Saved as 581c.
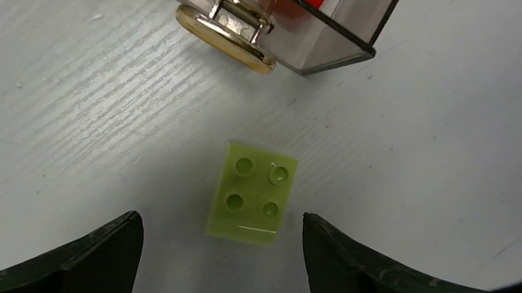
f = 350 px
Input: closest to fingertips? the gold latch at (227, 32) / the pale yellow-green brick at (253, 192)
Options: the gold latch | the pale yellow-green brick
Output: the pale yellow-green brick
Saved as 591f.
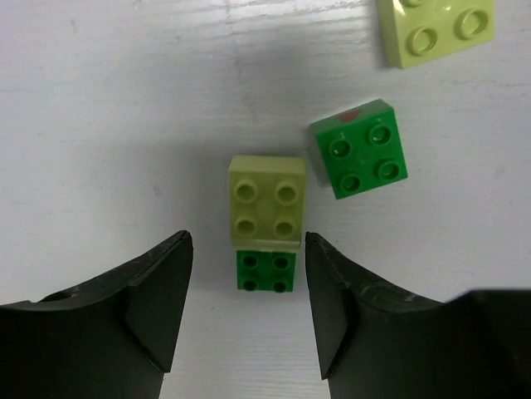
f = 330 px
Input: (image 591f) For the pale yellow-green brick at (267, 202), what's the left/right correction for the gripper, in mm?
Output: right: 9 mm
